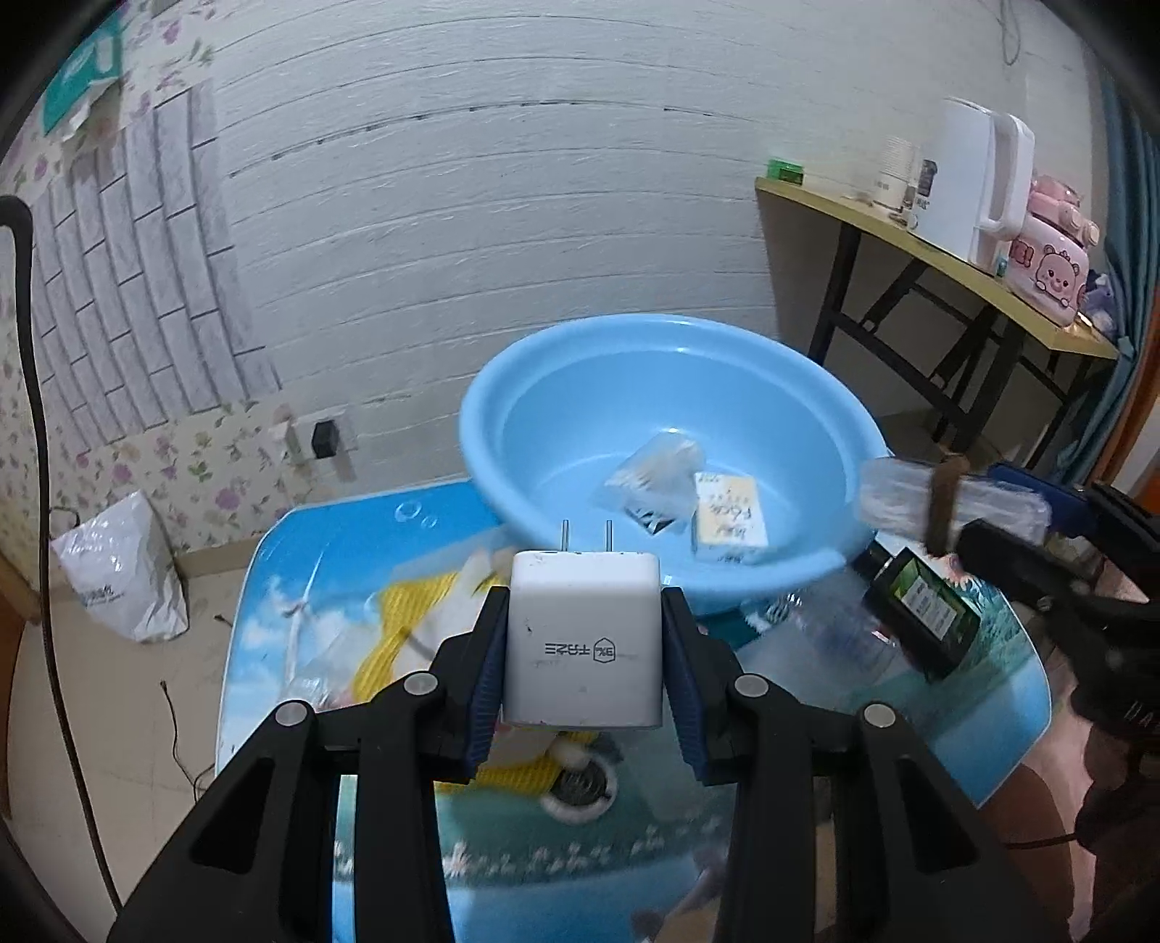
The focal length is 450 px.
Input: camera frame: the location of the blue basin at (508,378) relative to the white charger at (584,639), as left/right, up/down, forward/back distances?
a: 4.9 cm left / 10.7 cm down / 18.1 cm forward
b: 4.9 cm right / 10.7 cm down / 18.1 cm forward
c: 4.9 cm left / 10.7 cm up / 18.1 cm forward
d: 4.9 cm right / 10.7 cm up / 18.1 cm forward
Output: c
Input: The white charger narrower than 7 cm?
a: No
b: Yes
Output: b
